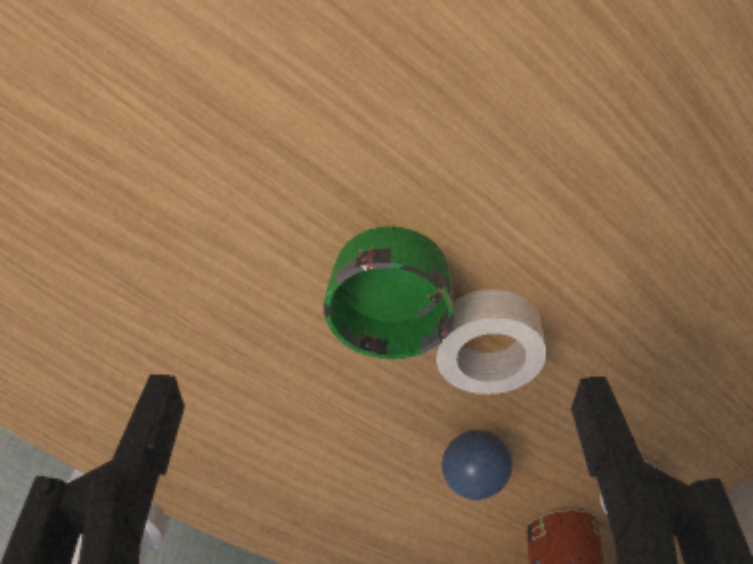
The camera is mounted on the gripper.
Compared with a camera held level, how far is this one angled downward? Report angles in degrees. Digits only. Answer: 50
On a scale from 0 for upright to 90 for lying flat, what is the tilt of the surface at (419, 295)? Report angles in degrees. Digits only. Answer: 90
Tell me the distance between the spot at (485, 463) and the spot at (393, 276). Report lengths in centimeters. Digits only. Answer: 11.9
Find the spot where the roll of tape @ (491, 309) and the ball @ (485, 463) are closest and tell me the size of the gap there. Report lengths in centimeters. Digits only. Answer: 4.2
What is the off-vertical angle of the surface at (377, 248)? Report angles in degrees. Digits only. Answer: 2
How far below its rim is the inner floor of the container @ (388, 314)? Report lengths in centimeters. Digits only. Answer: 2.0
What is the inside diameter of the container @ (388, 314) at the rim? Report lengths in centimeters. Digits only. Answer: 4.9
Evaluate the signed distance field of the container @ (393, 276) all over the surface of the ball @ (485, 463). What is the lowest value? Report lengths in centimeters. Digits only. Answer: 8.2
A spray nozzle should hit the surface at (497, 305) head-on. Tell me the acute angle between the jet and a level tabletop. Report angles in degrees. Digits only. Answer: 0
